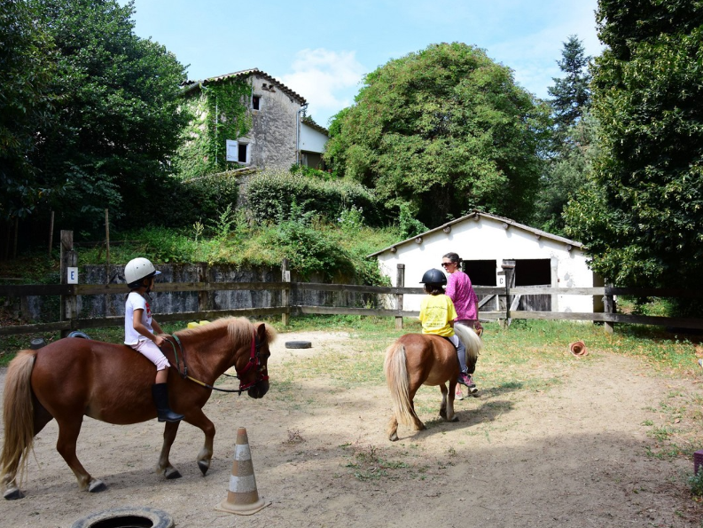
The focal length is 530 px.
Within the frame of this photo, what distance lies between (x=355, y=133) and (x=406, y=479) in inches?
1044

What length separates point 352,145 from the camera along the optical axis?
29.2m

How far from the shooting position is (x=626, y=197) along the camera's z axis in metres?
10.2

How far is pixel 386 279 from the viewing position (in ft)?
63.2

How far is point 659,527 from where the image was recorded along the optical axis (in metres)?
3.23

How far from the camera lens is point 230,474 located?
14.2 feet

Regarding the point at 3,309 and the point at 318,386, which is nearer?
the point at 318,386

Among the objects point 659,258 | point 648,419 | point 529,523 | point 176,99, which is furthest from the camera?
point 176,99

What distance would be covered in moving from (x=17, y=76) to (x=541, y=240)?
46.2ft

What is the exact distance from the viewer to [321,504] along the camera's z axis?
3726 millimetres

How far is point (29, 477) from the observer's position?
14.2 feet

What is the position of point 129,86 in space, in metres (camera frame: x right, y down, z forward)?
(-7.38, -5.90, 17.91)

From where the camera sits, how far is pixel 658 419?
562 cm

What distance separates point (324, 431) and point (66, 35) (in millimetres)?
16833

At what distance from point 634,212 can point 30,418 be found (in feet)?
33.5

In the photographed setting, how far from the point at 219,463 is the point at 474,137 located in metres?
24.2

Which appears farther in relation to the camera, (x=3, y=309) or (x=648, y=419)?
(x=3, y=309)

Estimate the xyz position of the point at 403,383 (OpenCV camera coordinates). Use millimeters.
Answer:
(505, 1152, 5133)

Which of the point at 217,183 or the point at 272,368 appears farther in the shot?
the point at 217,183

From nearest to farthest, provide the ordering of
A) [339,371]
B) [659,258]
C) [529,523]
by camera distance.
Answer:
[529,523] → [339,371] → [659,258]

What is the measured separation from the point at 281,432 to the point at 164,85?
16675 millimetres

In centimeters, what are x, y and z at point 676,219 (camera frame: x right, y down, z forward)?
(575, -78, 933)

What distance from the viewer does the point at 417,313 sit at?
44.7 ft
